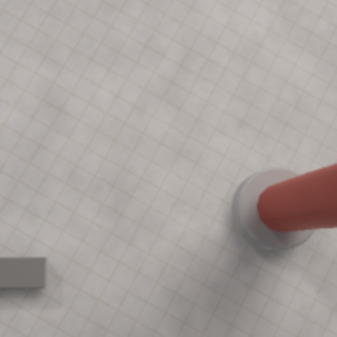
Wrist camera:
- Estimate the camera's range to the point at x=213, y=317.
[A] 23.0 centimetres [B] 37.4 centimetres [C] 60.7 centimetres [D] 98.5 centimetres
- [B]
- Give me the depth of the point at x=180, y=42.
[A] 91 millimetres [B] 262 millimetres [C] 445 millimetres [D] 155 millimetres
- [C]
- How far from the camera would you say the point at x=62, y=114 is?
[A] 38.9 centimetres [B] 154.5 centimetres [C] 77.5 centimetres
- [A]
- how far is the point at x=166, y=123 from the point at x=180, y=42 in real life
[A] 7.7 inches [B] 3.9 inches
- [B]
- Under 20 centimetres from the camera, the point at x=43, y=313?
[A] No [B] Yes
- [A]
